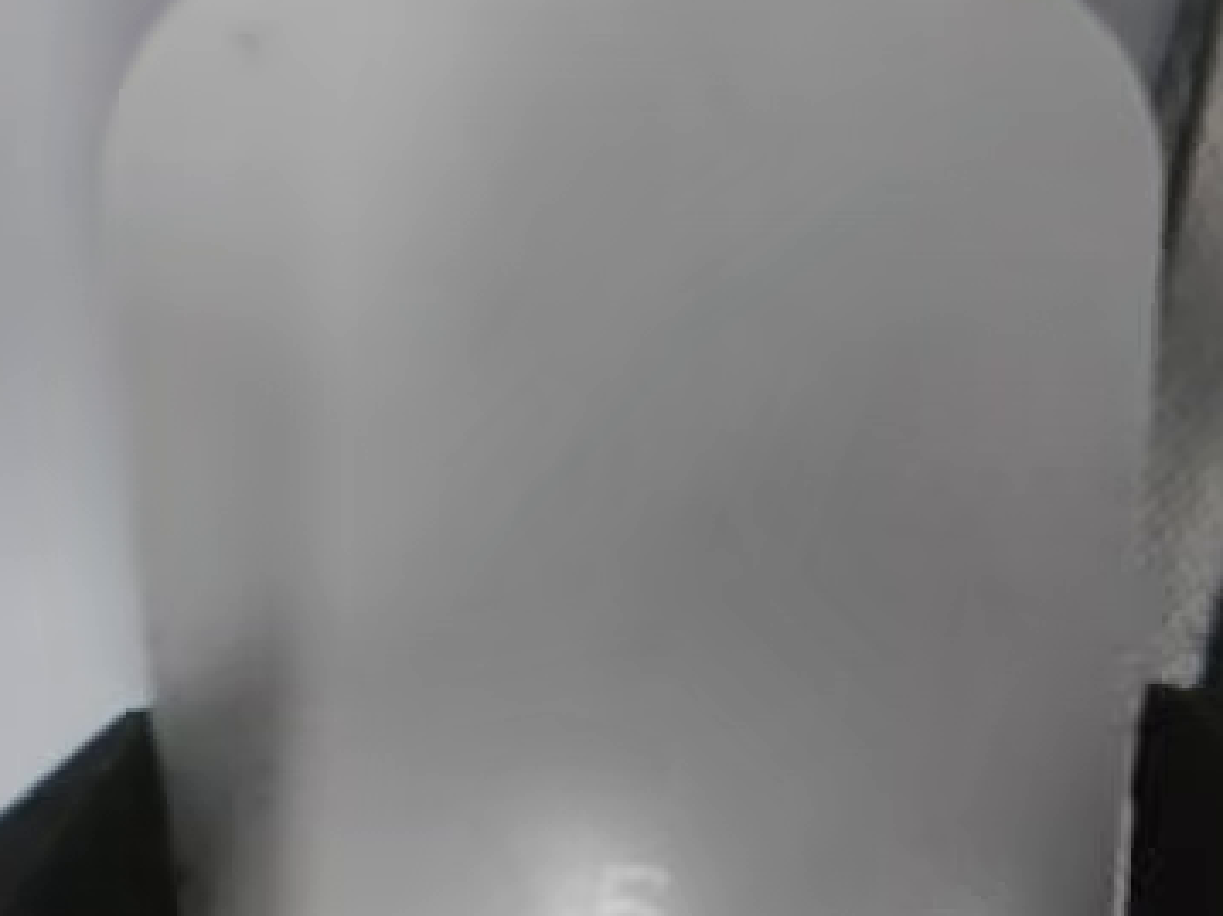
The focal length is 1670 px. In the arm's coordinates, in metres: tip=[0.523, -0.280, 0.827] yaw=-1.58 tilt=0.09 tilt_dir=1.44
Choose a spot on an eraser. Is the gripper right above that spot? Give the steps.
Eraser: pixel (642, 628)
Going straight down, the gripper lands at: (662, 809)
Gap right in the picture ~ 0.000 m
Gap up in the picture ~ 0.021 m
Picture right, in the arm's axes = (cos(yaw), sin(yaw)) = (cos(-1.58), sin(-1.58)) = (-0.009, -1.000)
Picture up, in the arm's axes = (-sin(yaw), cos(yaw)) = (1.000, -0.009)
Move = gap right * picture right + gap up * picture up = 0.000 * (-0.009, -1.000) + 0.021 * (1.000, -0.009) = (0.021, 0.000) m
New position = tip + move = (0.523, -0.280) + (0.021, 0.000) = (0.544, -0.280) m
Length of the move = sqrt(0.021**2 + 0.000**2) = 0.021 m
Lined up (within 0.02 m)? 0.021 >= 0.02, so no
